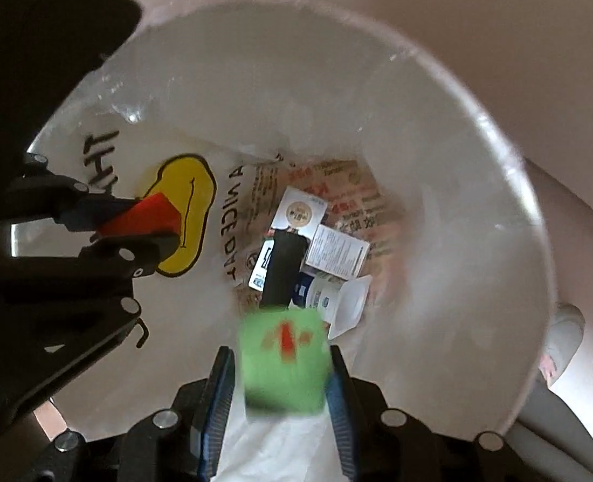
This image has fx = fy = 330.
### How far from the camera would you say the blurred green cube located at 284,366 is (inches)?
3.6in

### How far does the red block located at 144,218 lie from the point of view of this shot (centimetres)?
14.8cm

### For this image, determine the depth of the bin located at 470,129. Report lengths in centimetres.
7.9cm

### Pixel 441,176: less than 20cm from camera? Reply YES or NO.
YES

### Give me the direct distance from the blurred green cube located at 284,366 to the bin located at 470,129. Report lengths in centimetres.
8.6cm

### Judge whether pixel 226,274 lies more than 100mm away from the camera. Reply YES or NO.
YES

